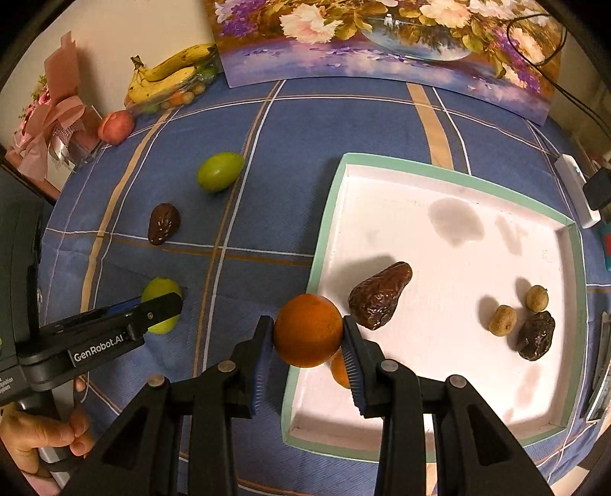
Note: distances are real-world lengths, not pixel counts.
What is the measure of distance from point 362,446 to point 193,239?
23.7cm

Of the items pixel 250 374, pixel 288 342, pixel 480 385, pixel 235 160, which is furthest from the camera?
pixel 235 160

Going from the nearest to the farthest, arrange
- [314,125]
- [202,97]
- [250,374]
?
[250,374], [314,125], [202,97]

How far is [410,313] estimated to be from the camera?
0.530ft

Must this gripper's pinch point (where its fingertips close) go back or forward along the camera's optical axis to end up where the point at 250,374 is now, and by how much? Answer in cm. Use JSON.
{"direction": "back", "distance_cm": 5.5}

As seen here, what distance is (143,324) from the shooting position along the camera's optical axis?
0.127 metres

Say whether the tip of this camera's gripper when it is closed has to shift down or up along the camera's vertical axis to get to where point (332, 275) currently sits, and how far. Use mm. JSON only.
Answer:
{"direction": "up", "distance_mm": 26}

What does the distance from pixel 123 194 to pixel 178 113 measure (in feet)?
0.580

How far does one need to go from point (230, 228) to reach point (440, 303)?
0.194m

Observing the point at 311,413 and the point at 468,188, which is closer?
the point at 311,413

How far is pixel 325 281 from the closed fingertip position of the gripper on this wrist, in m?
0.052

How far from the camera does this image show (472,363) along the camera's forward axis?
139 mm

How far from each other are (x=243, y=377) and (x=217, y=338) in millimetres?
121

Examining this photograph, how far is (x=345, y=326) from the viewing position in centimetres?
10.8

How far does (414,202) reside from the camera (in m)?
0.188

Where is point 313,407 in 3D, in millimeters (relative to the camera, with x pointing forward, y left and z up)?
(150, -7, -108)

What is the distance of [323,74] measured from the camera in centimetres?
27.4

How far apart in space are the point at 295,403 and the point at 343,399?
35 millimetres

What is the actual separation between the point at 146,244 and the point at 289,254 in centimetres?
17.2

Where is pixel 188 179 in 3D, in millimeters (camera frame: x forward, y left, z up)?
(243, 139, 99)

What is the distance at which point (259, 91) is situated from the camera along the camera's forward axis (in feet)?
0.930

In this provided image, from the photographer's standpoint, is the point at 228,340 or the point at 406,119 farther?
the point at 406,119

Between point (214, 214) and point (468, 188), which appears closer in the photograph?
point (468, 188)

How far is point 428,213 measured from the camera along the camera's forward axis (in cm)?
18.4

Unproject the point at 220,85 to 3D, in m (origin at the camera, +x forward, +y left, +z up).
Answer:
(0.322, 0.156, 0.327)

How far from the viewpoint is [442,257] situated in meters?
0.170

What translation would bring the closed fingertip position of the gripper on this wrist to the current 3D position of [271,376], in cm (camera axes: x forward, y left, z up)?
(3.6, 2.6, -5.2)
